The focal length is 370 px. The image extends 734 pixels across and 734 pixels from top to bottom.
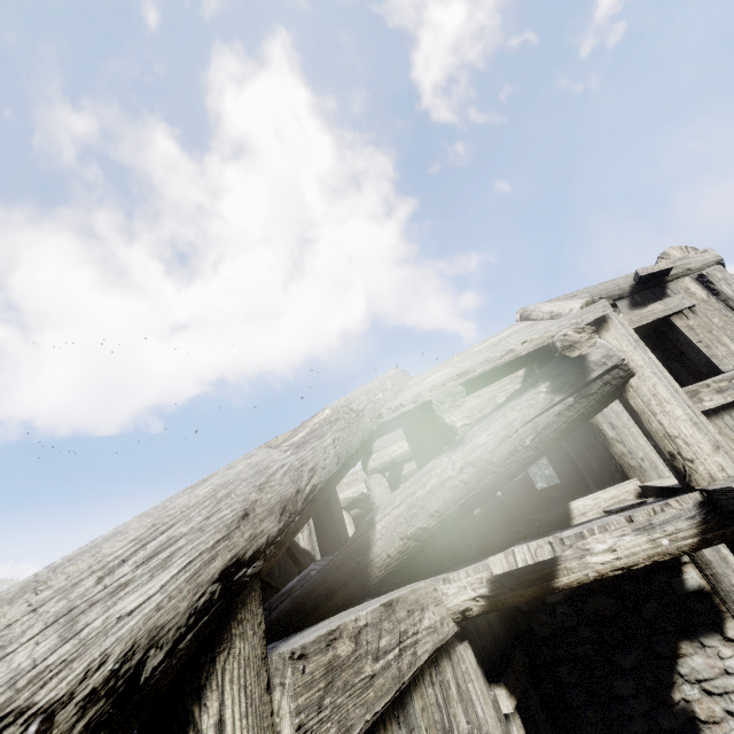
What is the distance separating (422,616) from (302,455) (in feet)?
5.10

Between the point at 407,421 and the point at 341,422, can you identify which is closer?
the point at 341,422

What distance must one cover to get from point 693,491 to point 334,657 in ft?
9.32

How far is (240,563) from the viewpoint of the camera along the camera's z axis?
4.63 feet

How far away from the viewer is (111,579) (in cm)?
107

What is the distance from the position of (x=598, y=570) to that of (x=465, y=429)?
546cm

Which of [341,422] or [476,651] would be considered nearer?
[341,422]

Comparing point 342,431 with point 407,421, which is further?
point 407,421

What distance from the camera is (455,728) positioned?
96.1 inches

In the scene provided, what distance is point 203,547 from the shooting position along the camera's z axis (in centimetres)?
131

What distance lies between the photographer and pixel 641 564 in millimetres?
2635

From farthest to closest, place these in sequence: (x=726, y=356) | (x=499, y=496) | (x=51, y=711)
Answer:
(x=499, y=496) → (x=726, y=356) → (x=51, y=711)

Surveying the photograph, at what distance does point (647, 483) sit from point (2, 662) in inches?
215

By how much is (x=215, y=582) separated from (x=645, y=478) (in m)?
5.13

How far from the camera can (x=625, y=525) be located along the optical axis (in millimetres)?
2742

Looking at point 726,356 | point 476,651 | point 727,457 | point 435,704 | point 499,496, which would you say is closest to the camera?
point 435,704

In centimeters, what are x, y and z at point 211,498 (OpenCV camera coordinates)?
(-65, 55, 154)

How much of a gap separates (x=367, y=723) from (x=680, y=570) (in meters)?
4.39

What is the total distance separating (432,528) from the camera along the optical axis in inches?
131

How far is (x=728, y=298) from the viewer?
190 inches

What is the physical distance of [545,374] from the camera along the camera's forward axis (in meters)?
3.32

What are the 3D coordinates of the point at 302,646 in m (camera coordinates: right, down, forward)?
(-0.27, 1.16, 1.52)

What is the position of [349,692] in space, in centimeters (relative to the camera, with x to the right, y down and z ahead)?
(-8, 146, 165)
